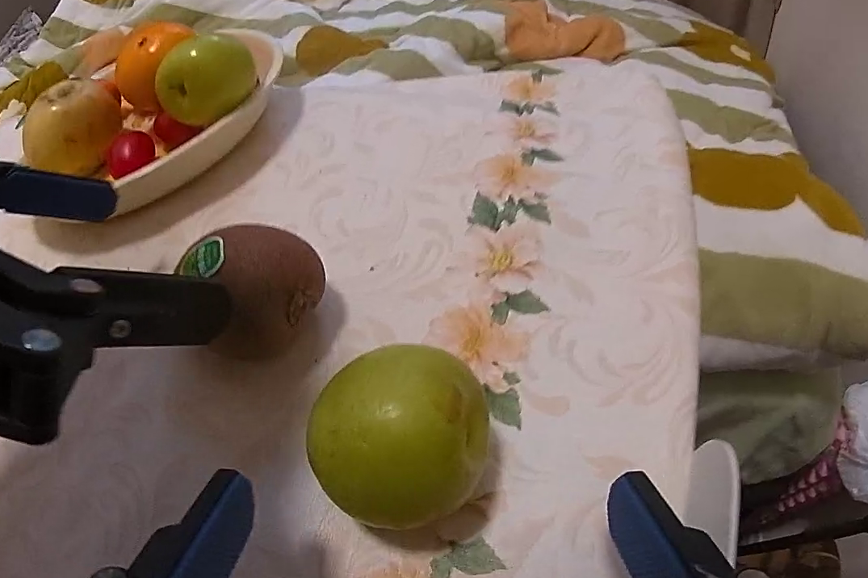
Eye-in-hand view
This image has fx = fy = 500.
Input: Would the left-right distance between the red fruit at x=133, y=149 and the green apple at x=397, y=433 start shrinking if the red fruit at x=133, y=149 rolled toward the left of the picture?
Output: no
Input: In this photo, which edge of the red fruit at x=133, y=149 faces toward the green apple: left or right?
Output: right
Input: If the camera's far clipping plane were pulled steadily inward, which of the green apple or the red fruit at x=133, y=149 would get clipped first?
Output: the red fruit
